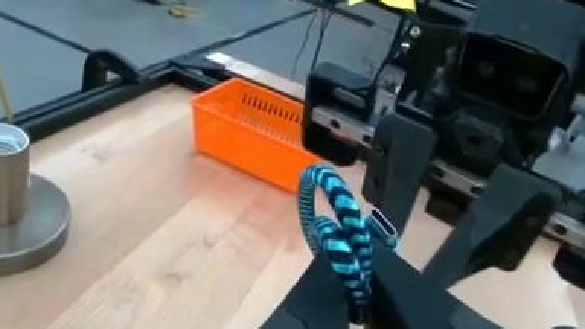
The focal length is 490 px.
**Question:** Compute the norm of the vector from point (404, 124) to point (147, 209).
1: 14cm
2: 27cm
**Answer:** 2

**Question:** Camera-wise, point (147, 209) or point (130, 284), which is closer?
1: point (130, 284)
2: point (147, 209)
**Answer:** 1

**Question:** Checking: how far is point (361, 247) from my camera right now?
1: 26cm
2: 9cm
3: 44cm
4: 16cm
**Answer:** 2

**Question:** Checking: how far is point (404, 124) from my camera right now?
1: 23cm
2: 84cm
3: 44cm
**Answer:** 1

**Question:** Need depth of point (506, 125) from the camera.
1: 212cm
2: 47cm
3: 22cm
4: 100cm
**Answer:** 3

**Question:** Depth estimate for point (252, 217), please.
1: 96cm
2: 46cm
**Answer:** 2

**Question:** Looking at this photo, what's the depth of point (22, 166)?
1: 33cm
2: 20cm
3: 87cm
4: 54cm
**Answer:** 1

